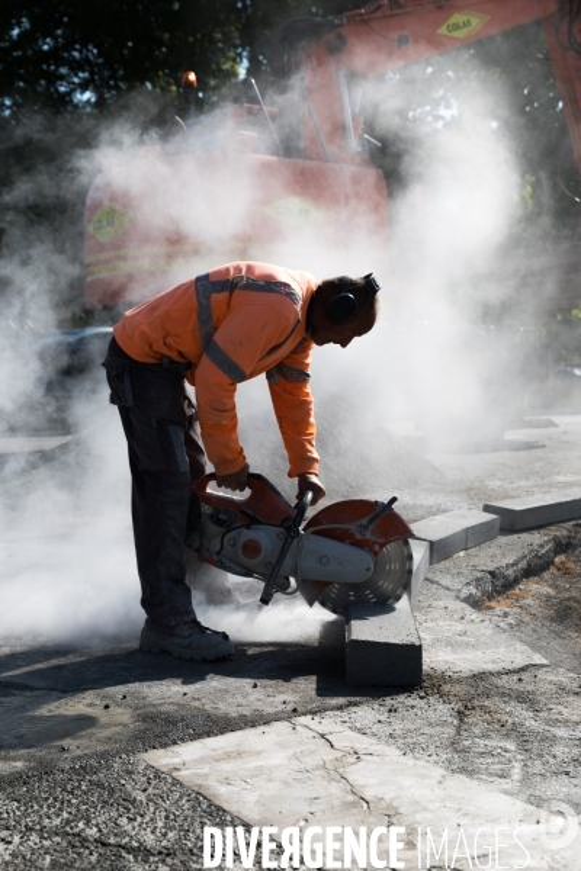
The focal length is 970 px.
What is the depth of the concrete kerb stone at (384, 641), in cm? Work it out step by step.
Endpoints: (404, 595), (404, 687)
Physical size ≈ 31.3 cm
Size in pixels = 687 - 595 = 92 px
Depth = focal length · physical size / size in pixels = 970 · 31.3 / 92 = 330.0 cm
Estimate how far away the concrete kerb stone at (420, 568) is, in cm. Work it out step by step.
Endpoints: (412, 539), (412, 606)
Physical size ≈ 32.5 cm
Size in pixels = 606 - 539 = 67 px
Depth = focal length · physical size / size in pixels = 970 · 32.5 / 67 = 470.5 cm
